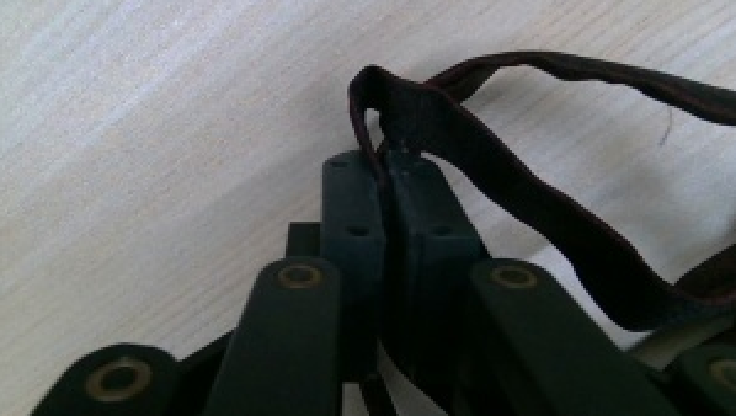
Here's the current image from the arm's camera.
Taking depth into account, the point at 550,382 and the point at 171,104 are 91 millimetres apart.
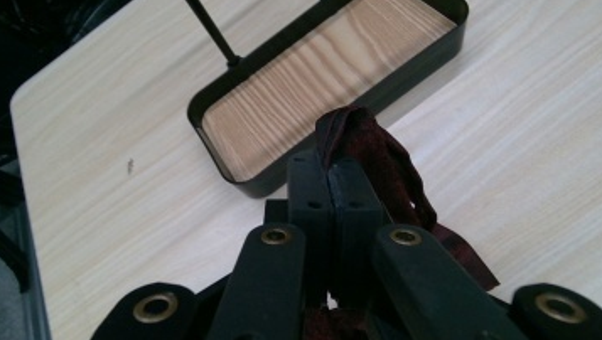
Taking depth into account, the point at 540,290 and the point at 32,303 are 1321 millimetres apart.
